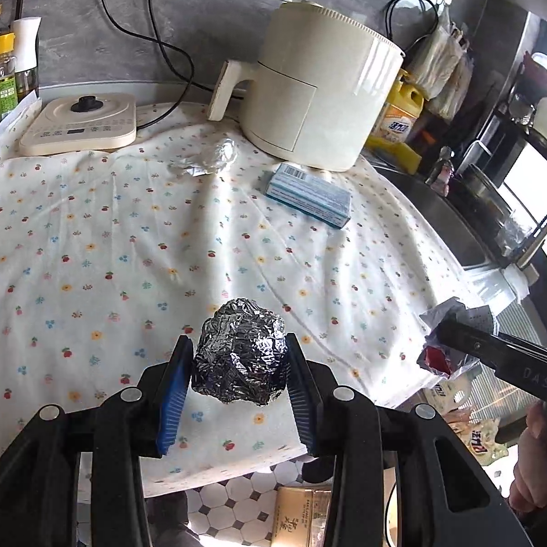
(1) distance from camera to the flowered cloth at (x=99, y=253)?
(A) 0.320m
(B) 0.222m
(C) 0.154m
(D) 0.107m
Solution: B
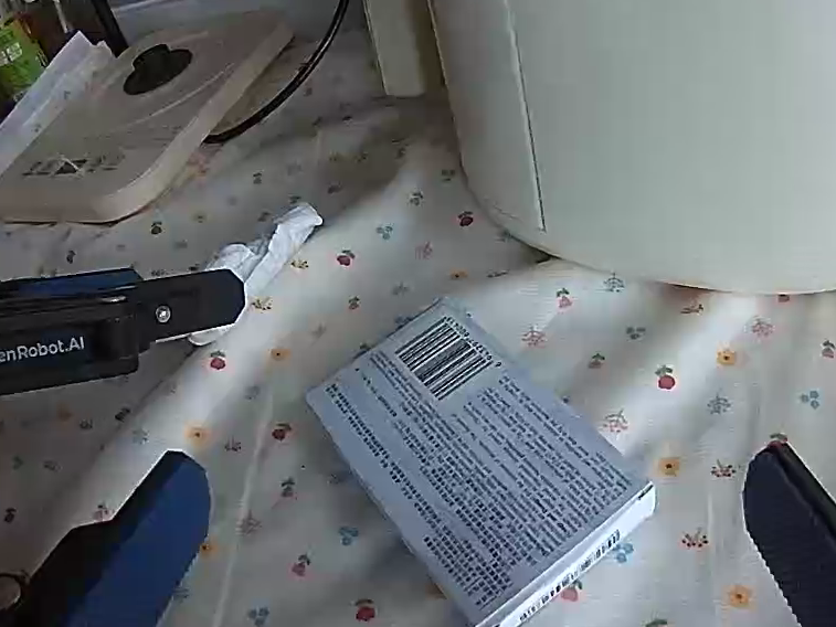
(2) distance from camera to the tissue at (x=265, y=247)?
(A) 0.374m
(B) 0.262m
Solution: B
